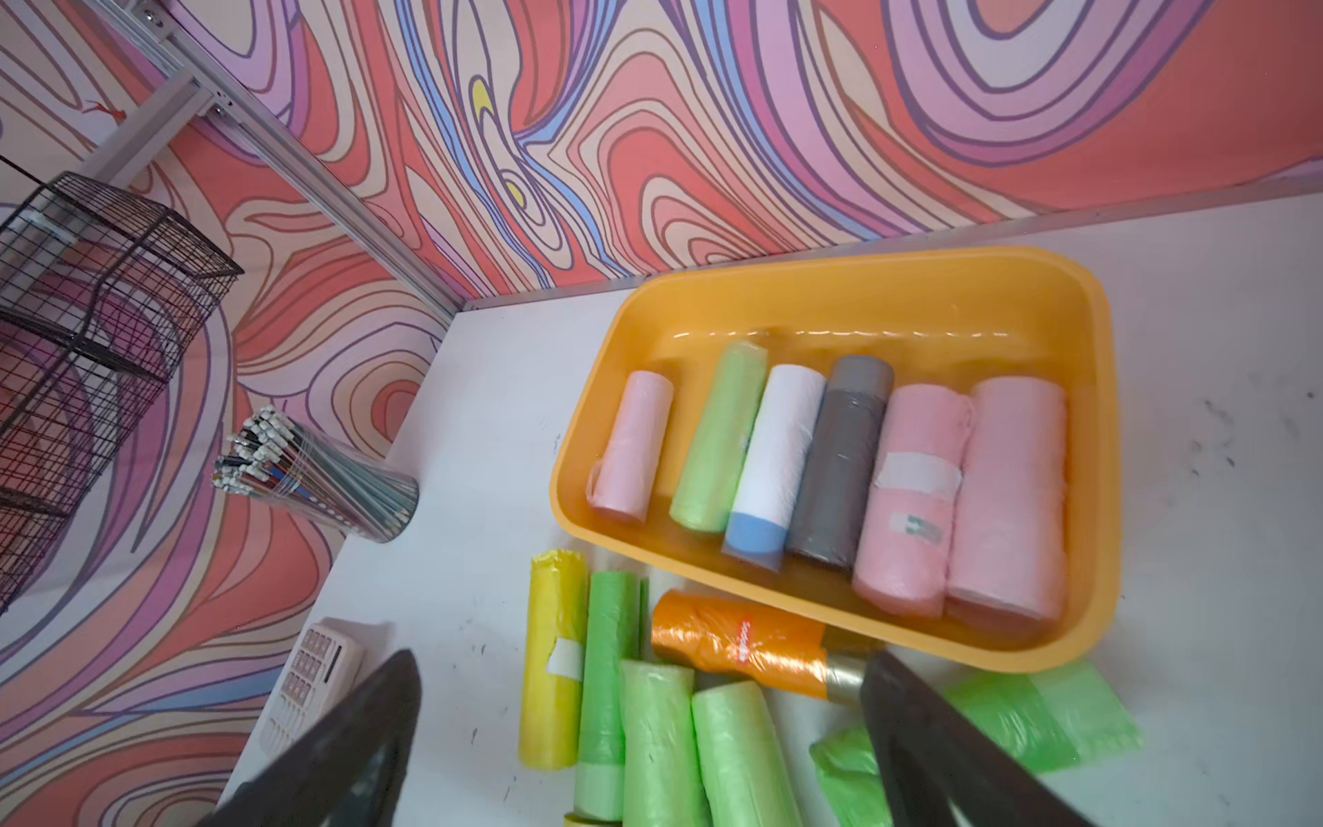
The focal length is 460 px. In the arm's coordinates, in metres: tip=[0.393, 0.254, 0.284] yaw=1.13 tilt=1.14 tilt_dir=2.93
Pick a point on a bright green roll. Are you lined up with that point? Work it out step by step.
Bright green roll: pixel (663, 788)
Going straight down, the gripper lands at: (819, 739)
Error right in the image ~ -0.094 m
Error up in the image ~ -0.022 m
Image right, in the arm's axes = (cos(yaw), sin(yaw)) = (cos(1.13), sin(1.13)) = (0.427, 0.904)
Image up, in the arm's axes = (-sin(yaw), cos(yaw)) = (-0.904, 0.427)
Move = error right * image right + error up * image up = -0.094 * (0.427, 0.904) + (-0.022) * (-0.904, 0.427) = (-0.020, -0.094) m
New position = tip + move = (0.393, 0.254) + (-0.020, -0.094) = (0.373, 0.160) m
Length of the move = sqrt((-0.020)**2 + (-0.094)**2) = 0.096 m
Lined up (within 0.02 m)? 0.096 >= 0.02, so no
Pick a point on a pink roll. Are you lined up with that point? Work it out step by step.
Pink roll: pixel (930, 415)
Going straight down, the gripper lands at: (819, 739)
Error right in the image ~ 0.108 m
Error up in the image ~ 0.164 m
Image right, in the arm's axes = (cos(yaw), sin(yaw)) = (cos(1.13), sin(1.13)) = (0.427, 0.904)
Image up, in the arm's axes = (-sin(yaw), cos(yaw)) = (-0.904, 0.427)
Move = error right * image right + error up * image up = 0.108 * (0.427, 0.904) + 0.164 * (-0.904, 0.427) = (-0.102, 0.168) m
New position = tip + move = (0.393, 0.254) + (-0.102, 0.168) = (0.291, 0.422) m
Length of the move = sqrt((-0.102)**2 + 0.168**2) = 0.197 m
Lined up (within 0.02 m)? 0.197 >= 0.02, so no
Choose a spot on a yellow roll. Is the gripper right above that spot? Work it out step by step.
Yellow roll: pixel (558, 587)
Going straight down, the gripper lands at: (819, 739)
Error right in the image ~ -0.186 m
Error up in the image ~ 0.100 m
Image right, in the arm's axes = (cos(yaw), sin(yaw)) = (cos(1.13), sin(1.13)) = (0.427, 0.904)
Image up, in the arm's axes = (-sin(yaw), cos(yaw)) = (-0.904, 0.427)
Move = error right * image right + error up * image up = -0.186 * (0.427, 0.904) + 0.100 * (-0.904, 0.427) = (-0.170, -0.125) m
New position = tip + move = (0.393, 0.254) + (-0.170, -0.125) = (0.223, 0.129) m
Length of the move = sqrt((-0.170)**2 + (-0.125)**2) = 0.211 m
Lined up (within 0.02 m)? 0.211 >= 0.02, so no
